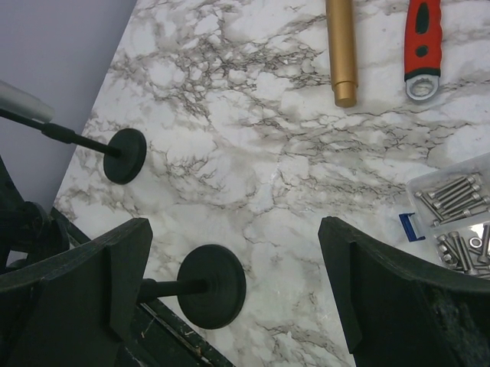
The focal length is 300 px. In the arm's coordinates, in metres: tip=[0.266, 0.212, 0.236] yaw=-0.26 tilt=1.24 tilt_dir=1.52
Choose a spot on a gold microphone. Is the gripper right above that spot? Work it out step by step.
Gold microphone: pixel (342, 56)
Going straight down, the gripper lands at: (346, 254)
Error right in the picture ~ 0.031 m
Error up in the picture ~ 0.223 m
Picture right, in the arm's axes = (cos(yaw), sin(yaw)) = (cos(-0.26), sin(-0.26)) = (0.966, -0.257)
Picture up, in the arm's axes = (-sin(yaw), cos(yaw)) = (0.257, 0.966)
Move = error right * picture right + error up * picture up = 0.031 * (0.966, -0.257) + 0.223 * (0.257, 0.966) = (0.087, 0.207) m
Target = tip + move = (0.266, 0.212) + (0.087, 0.207) = (0.353, 0.419) m
Length of the move = sqrt(0.087**2 + 0.207**2) = 0.225 m
Lined up (within 0.02 m)? 0.225 >= 0.02, so no
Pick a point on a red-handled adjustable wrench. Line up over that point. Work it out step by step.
Red-handled adjustable wrench: pixel (423, 28)
Going straight down, the gripper lands at: (346, 254)
Error right in the picture ~ 0.115 m
Error up in the picture ~ 0.232 m
Picture right, in the arm's axes = (cos(yaw), sin(yaw)) = (cos(-0.26), sin(-0.26)) = (0.966, -0.257)
Picture up, in the arm's axes = (-sin(yaw), cos(yaw)) = (0.257, 0.966)
Move = error right * picture right + error up * picture up = 0.115 * (0.966, -0.257) + 0.232 * (0.257, 0.966) = (0.171, 0.195) m
Target = tip + move = (0.266, 0.212) + (0.171, 0.195) = (0.437, 0.407) m
Length of the move = sqrt(0.171**2 + 0.195**2) = 0.259 m
Lined up before moving (within 0.02 m)? 0.259 >= 0.02, so no
